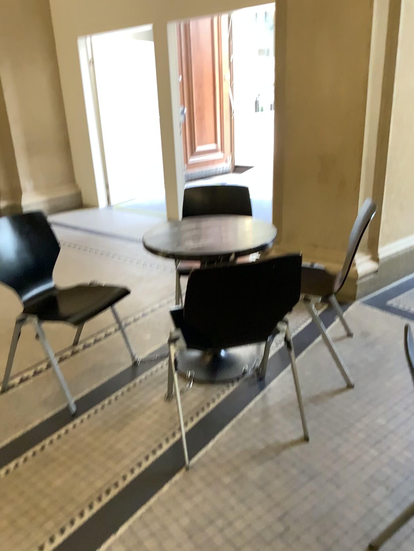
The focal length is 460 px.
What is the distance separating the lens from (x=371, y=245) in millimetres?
3127

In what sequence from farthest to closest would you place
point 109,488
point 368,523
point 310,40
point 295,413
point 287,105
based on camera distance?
point 287,105 → point 310,40 → point 295,413 → point 109,488 → point 368,523

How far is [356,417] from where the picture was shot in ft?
6.56

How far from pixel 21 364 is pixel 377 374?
192cm

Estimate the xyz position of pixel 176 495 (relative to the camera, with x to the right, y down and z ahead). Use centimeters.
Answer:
(-11, 80, 165)

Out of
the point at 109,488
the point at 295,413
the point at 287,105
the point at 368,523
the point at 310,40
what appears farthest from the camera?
the point at 287,105

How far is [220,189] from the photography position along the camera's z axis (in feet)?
9.02

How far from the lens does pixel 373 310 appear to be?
9.66 feet

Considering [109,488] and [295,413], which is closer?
[109,488]

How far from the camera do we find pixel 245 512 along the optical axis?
1.57 m

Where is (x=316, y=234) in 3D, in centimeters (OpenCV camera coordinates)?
(76, -27, 318)

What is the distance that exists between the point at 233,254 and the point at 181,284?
0.89 metres

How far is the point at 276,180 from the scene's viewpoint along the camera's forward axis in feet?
10.9

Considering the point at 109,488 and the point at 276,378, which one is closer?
the point at 109,488

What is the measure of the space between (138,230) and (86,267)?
1088 millimetres

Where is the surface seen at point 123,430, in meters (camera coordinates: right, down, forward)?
(-0.37, 0.68, 1.99)

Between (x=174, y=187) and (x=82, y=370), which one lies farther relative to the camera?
(x=174, y=187)

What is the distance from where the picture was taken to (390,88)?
2793mm

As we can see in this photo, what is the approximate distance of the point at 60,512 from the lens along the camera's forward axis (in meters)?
1.60

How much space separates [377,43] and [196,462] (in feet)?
8.10

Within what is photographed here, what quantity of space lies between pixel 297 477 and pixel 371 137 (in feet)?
6.91

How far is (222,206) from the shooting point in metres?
2.69

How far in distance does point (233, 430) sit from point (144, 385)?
1.82ft
